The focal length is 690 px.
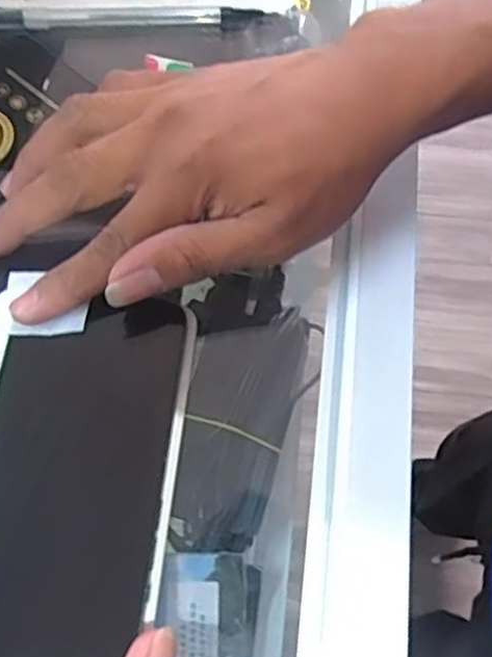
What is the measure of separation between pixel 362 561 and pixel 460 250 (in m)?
1.316

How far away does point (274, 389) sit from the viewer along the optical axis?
51.2cm

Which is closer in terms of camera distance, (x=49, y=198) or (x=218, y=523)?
(x=49, y=198)

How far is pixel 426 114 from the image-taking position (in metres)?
0.271

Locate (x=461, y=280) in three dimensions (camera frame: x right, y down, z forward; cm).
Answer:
(46.7, -10.5, 147.6)

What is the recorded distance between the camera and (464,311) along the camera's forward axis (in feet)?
4.724

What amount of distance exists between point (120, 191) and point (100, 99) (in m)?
0.039

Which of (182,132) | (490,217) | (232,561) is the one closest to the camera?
(182,132)

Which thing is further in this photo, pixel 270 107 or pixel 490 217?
pixel 490 217

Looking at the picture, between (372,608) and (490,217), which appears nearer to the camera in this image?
(372,608)

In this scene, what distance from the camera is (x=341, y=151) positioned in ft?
0.857

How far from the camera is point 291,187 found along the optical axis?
10.12 inches

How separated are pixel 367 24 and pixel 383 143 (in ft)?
0.164

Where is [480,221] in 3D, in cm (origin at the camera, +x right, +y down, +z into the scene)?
(51.7, -23.6, 149.7)

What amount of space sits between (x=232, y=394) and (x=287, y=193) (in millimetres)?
268

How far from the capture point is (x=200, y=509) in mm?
483

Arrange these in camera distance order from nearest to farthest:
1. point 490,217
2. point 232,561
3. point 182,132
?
point 182,132
point 232,561
point 490,217

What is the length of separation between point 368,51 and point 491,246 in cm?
132.2

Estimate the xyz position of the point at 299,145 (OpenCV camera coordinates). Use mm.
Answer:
(20, -70, 257)

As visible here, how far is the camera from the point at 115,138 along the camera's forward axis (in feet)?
0.887

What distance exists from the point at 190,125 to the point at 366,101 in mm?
69

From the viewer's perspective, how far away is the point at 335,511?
27.8 cm

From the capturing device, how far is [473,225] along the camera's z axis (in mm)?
1494
